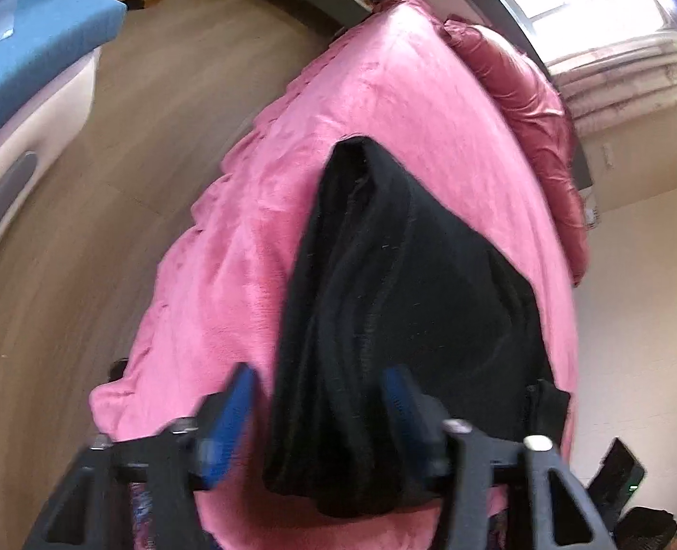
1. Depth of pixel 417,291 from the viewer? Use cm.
16.6 centimeters
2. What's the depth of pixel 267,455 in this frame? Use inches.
3.8 inches
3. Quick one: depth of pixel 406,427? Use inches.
3.1 inches
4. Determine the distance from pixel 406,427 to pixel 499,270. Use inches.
9.1 inches
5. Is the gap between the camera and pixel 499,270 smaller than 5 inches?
No
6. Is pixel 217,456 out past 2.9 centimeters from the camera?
Yes
